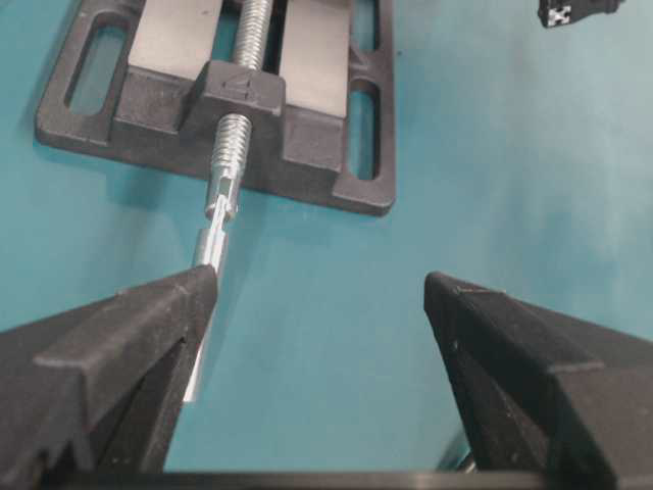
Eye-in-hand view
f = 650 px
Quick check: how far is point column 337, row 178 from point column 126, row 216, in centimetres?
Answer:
9.0 cm
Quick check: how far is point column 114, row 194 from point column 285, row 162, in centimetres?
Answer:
7.2 cm
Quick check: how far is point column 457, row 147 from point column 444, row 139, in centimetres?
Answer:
0.8 cm
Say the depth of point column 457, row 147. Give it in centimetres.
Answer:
34.7 cm
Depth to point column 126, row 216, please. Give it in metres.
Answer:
0.266 m
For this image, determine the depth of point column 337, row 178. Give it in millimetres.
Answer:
283 mm
